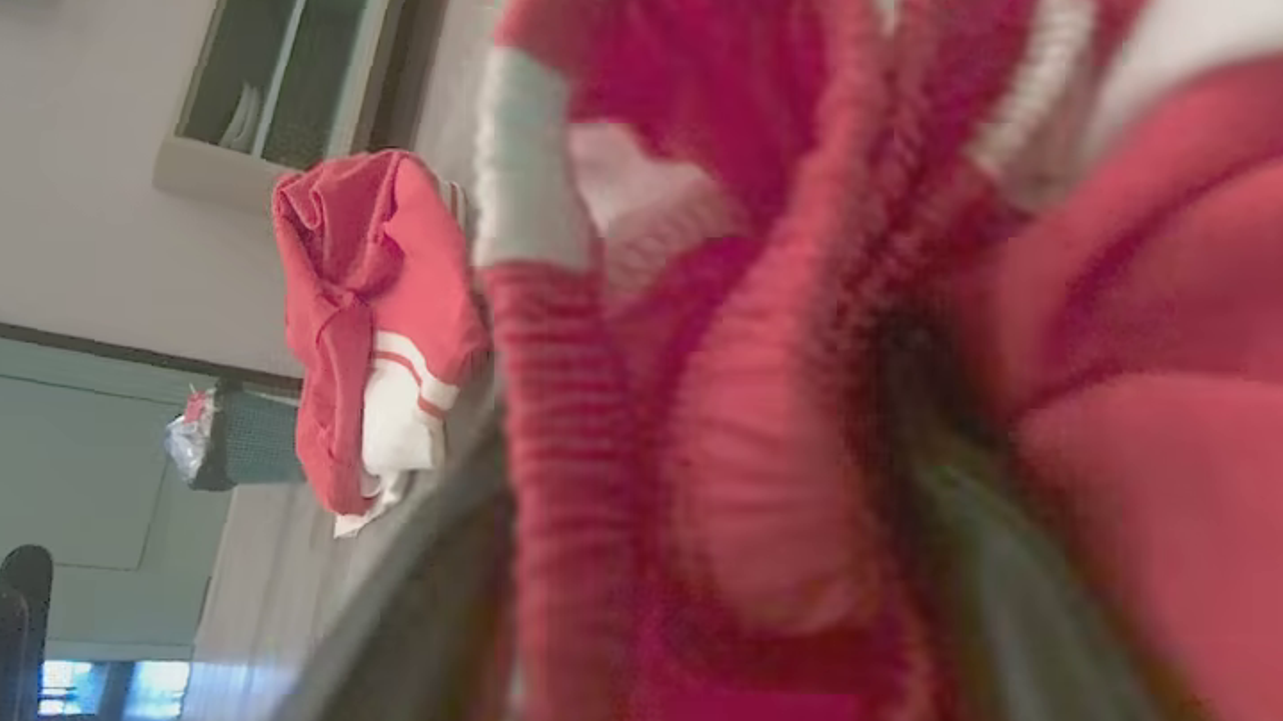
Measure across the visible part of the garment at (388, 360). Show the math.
True size ≈ 14.9 cm
Edge pixels: (368, 156), (401, 485)
Size in the image = √((401 - 368)² + (485 - 156)²) = 331 px
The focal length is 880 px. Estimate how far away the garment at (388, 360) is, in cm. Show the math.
Distance = focal length · true size / size in the image = 880 · 14.9 / 331 = 39.6 cm
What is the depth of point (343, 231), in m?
0.39
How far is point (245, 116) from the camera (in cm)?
204.7
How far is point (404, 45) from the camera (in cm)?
257.3
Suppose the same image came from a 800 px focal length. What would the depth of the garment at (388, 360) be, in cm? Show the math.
Distance = focal length · true size / size in the image = 800 · 14.9 / 331 = 36.0 cm
